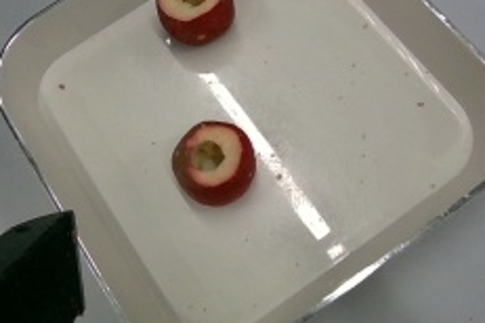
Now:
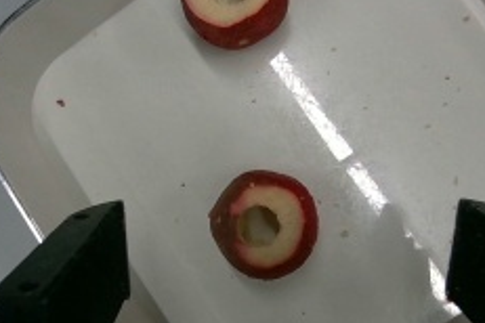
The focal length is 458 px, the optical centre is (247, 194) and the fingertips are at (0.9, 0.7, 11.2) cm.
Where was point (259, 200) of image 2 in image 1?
[208, 136]
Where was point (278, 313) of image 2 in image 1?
[224, 238]
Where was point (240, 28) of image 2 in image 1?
[198, 23]
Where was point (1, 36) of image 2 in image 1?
[22, 30]
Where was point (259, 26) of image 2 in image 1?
[212, 23]
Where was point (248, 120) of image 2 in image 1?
[205, 95]
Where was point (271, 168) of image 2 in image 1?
[220, 120]
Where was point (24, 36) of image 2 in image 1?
[38, 36]
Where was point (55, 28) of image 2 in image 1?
[63, 32]
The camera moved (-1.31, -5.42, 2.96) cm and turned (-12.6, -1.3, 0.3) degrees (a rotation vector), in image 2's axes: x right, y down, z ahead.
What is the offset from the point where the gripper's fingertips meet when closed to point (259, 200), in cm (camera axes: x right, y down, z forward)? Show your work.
Same point in image 1: (208, 136)
Lens distortion: small
With the camera's turn undone = (208, 136) rotated by (12.6, 1.3, -0.3) degrees = (216, 29)
Shift in y = 29 − 200 = -171 px
Pixels from centre = 29 − 194 = -165 px
Depth = (focal length × move down − pixels from centre × move ahead) / shift = (458 × (-5.42) − (-165) × 2.96) / (-171) = (-2482.36 − (-488.4)) / (-171) = -1993.96 / (-171) = 11.7 cm
Right of the camera = (x − centre x) × depth / focal length = (259 − 247) × 11.7 / 458 = 0.3 cm
Down from the camera = (y − centre y) × depth / focal length = (200 − 194) × 11.7 / 458 = 0.2 cm
Offset = (right, down, depth) − fingertips = (0.3, 0.2, 11.7) − (0.9, 0.7, 11.2) = (-0.6, -0.5, 0.5) cm
Would closing now pinch that exact spot? maybe
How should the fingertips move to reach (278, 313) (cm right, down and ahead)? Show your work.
Same point in image 1: (224, 238)
Lens distortion: small
With the camera's turn undone = (224, 238) rotated by (12.6, 1.3, -0.3) degrees = (234, 137)
Shift in y = 137 − 313 = -176 px
Pixels from centre = 137 − 194 = -57 px
Depth = (focal length × move down − pixels from centre × move ahead) / shift = (458 × (-5.42) − (-57) × 2.96) / (-176) = (-2482.36 − (-168.72)) / (-176) = -2313.64 / (-176) = 13.1 cm
Right of the camera = (x − centre x) × depth / focal length = (278 − 247) × 13.1 / 458 = 0.9 cm
Down from the camera = (y − centre y) × depth / focal length = (313 − 194) × 13.1 / 458 = 3.4 cm
Offset = (right, down, depth) − fingertips = (0.9, 3.4, 13.1) − (0.9, 0.7, 11.2) = (0.0, 2.7, 1.9) cm
Would closing now pinch that exact spot? no
